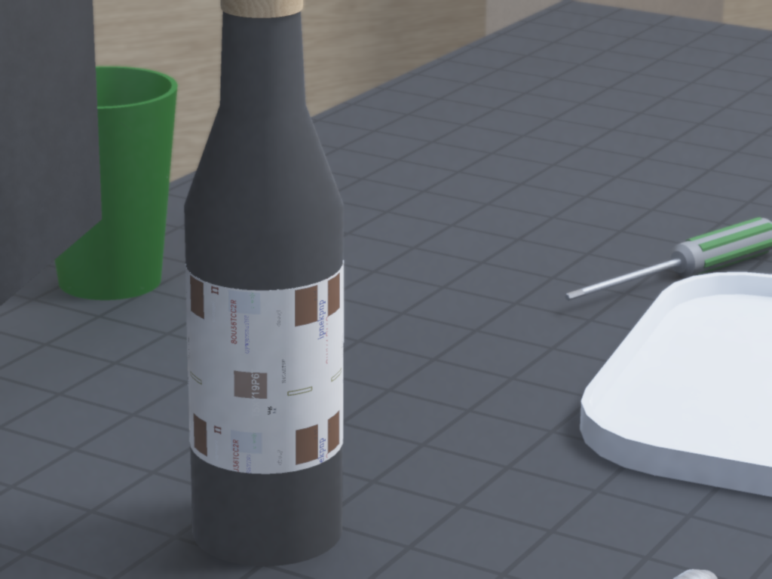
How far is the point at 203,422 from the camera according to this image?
32.76 inches

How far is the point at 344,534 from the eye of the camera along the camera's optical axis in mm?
868

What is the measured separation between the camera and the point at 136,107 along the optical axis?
1054mm

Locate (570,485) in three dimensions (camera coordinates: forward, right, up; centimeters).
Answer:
(91.1, 7.7, -8.2)

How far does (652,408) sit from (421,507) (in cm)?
14.0

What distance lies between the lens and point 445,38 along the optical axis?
370.2 centimetres

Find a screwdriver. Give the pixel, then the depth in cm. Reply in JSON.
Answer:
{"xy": [703, 253], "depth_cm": 112.8}

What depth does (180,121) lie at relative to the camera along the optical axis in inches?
138.62

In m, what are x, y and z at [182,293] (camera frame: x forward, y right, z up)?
(1.106, -0.104, -0.002)

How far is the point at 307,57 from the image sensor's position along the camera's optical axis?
11.779 ft

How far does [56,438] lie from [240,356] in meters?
0.17

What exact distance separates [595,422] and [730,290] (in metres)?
0.20

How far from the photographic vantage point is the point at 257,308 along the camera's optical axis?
2.636 ft

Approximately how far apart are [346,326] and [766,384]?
0.679 ft

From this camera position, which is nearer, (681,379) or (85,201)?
(85,201)

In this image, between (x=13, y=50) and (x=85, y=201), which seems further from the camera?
(x=85, y=201)

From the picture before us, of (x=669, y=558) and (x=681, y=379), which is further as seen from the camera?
(x=681, y=379)

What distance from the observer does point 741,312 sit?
3.550 ft
